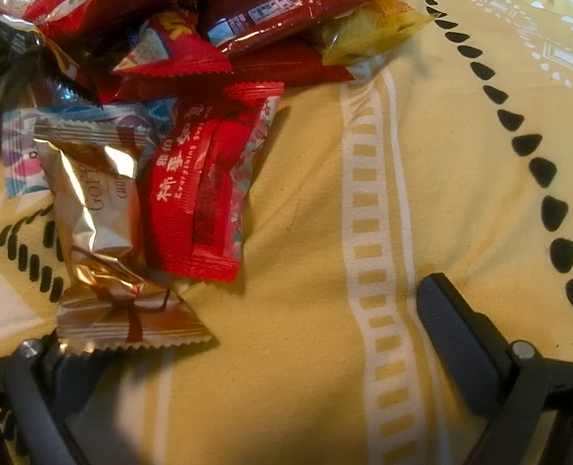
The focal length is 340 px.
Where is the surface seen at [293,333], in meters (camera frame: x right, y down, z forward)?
(0.002, 0.029, 0.094)

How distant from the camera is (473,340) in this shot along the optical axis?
0.245 feet

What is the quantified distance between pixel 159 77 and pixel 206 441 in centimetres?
11.8

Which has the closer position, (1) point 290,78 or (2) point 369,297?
(2) point 369,297

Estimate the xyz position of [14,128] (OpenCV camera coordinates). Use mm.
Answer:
(-103, -35, 90)

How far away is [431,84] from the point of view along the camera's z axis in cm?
14.3

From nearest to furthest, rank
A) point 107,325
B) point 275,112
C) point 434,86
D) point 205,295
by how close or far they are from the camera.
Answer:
point 107,325 < point 205,295 < point 275,112 < point 434,86

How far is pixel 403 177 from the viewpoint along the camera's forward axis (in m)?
0.119

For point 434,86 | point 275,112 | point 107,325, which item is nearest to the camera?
point 107,325

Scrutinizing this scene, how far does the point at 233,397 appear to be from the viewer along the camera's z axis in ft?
0.273

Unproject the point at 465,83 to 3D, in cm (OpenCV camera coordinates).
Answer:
(9.7, -7.5, 14.6)

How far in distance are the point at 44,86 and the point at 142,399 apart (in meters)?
0.125

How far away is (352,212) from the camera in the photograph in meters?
0.112

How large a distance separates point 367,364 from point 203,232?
6.3 centimetres

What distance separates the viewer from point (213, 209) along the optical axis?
101 millimetres

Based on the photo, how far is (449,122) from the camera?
13.2 cm

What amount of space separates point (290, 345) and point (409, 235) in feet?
0.179

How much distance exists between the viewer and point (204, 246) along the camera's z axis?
97 mm

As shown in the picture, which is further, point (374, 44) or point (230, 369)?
point (374, 44)

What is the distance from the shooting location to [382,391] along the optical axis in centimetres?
8.6

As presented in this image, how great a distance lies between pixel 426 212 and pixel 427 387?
61 millimetres

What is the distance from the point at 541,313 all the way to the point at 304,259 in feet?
0.295

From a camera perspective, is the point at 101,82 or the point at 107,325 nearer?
the point at 107,325
